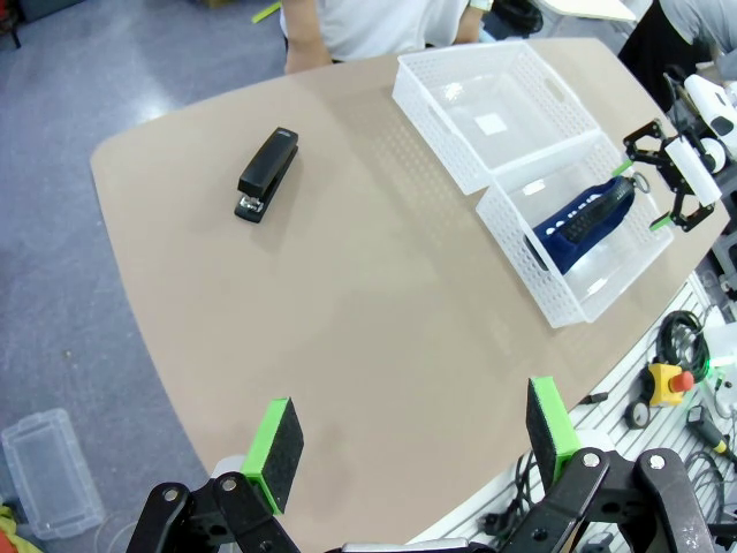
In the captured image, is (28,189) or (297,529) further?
(28,189)

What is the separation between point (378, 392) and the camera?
436mm

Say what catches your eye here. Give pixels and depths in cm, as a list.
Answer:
- stapler (267, 173): 42.8 cm

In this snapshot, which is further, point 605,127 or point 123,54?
point 123,54

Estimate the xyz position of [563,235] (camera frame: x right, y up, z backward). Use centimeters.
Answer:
(24.0, 5.8, -47.7)

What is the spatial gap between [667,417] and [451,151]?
70.1cm

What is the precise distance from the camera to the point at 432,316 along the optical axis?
1.578ft

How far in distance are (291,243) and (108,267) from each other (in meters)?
1.140

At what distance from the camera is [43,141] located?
4.419 feet

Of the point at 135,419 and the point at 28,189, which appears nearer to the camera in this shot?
the point at 135,419

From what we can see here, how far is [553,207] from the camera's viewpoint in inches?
23.17

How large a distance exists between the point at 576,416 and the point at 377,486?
0.414m

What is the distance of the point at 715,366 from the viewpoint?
696 mm

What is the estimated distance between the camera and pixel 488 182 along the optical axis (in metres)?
0.494

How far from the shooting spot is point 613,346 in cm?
53.4

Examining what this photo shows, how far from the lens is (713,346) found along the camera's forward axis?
712 millimetres

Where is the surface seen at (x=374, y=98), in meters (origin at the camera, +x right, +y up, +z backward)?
(0.008, 0.273, -0.578)

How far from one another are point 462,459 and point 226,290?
319 mm
